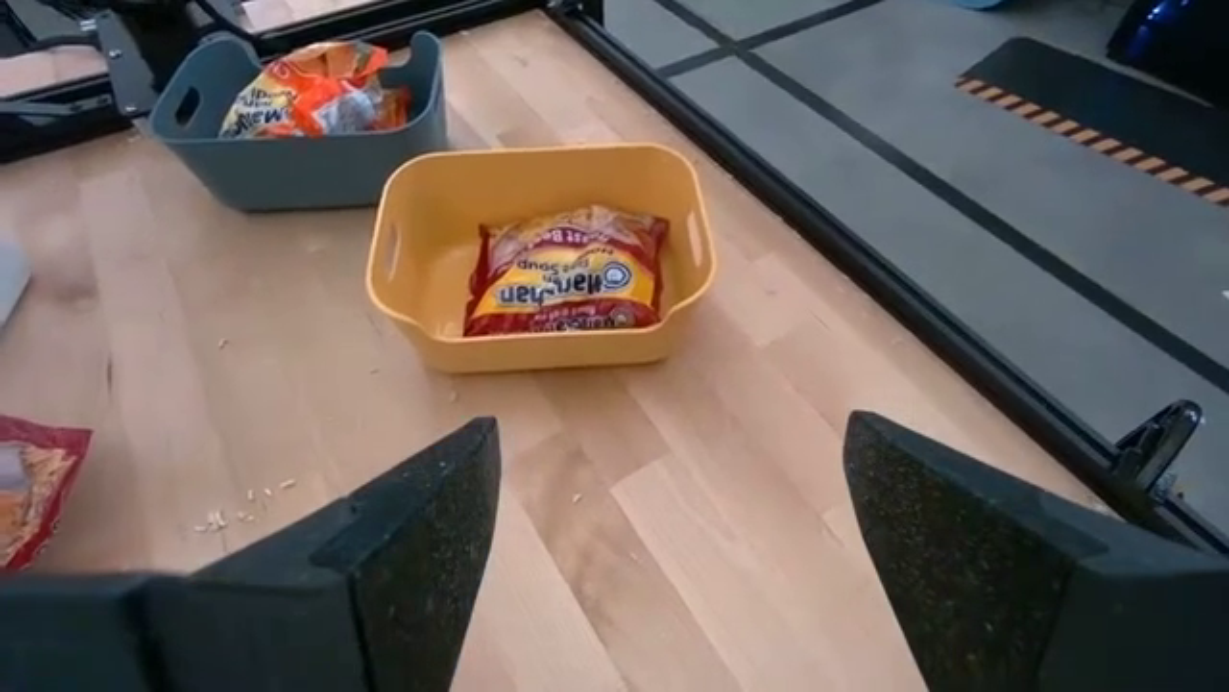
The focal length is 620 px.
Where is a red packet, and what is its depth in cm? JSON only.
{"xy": [567, 270], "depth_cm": 40.1}
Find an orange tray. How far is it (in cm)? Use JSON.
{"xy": [544, 337], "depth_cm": 36.9}
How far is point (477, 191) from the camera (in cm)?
44.7
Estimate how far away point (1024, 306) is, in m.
1.618
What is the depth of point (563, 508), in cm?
36.1
